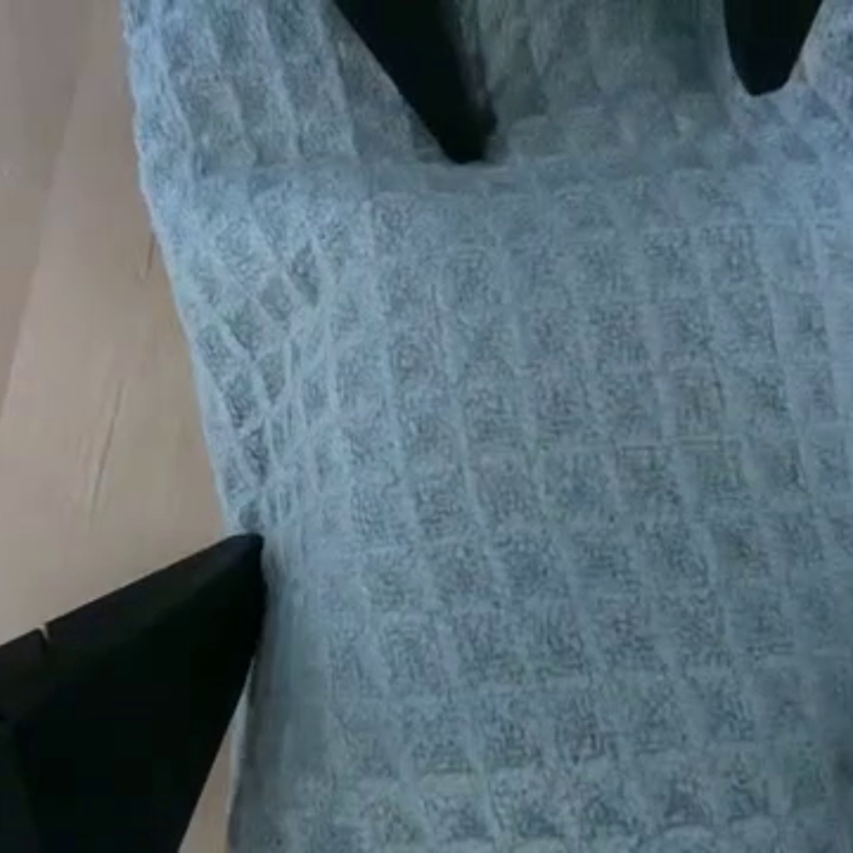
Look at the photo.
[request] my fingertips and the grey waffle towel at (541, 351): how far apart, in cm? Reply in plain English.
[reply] From the fingertips, the distance to the grey waffle towel at (541, 351) comes to 3.4cm.
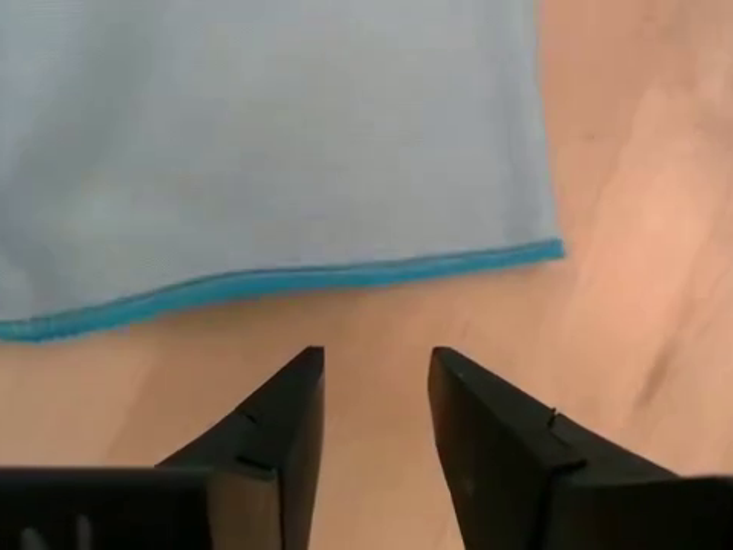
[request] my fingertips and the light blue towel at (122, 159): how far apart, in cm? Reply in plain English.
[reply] From the fingertips, the distance to the light blue towel at (122, 159) comes to 7.5cm.
